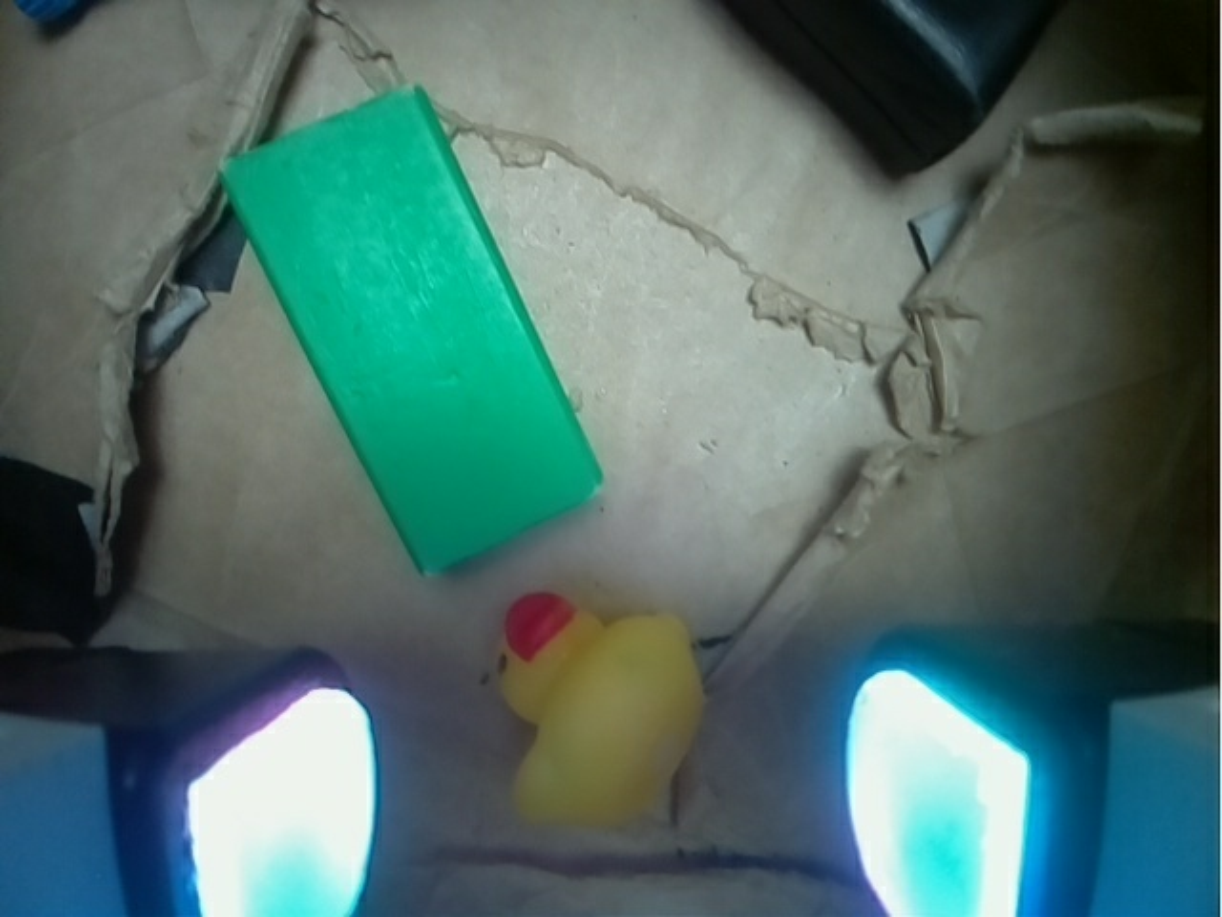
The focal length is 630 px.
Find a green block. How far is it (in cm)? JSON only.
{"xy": [411, 325], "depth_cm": 8.4}
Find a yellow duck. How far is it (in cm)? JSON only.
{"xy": [602, 717], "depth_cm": 8.2}
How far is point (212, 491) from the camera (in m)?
0.10
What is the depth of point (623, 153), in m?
0.10
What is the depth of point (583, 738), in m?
0.08
